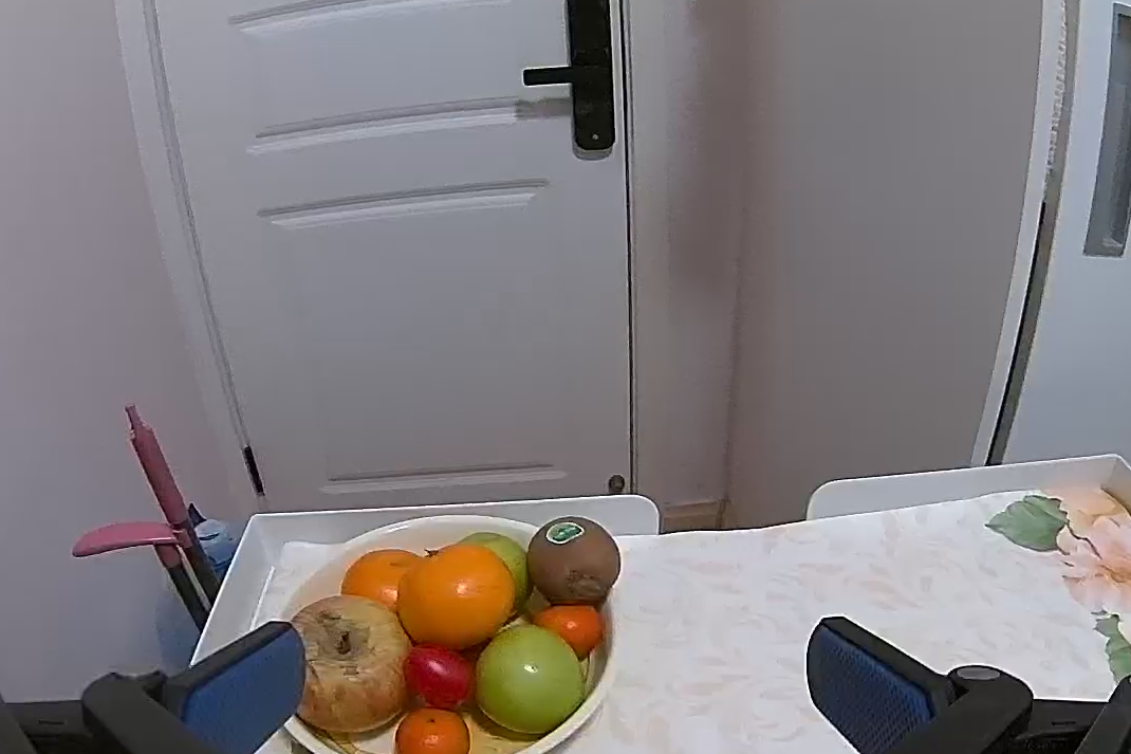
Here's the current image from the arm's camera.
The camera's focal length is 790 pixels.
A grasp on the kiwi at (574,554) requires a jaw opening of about 2 in.
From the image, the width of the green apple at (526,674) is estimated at 2 in.
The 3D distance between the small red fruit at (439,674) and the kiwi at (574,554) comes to 4 in.
